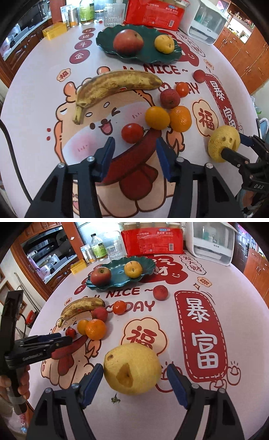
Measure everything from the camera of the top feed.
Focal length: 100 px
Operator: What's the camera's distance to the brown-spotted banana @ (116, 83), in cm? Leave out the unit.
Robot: 14.5
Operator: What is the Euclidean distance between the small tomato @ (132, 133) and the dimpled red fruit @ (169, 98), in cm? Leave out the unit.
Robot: 7.7
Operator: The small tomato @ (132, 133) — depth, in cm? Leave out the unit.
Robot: 12.6
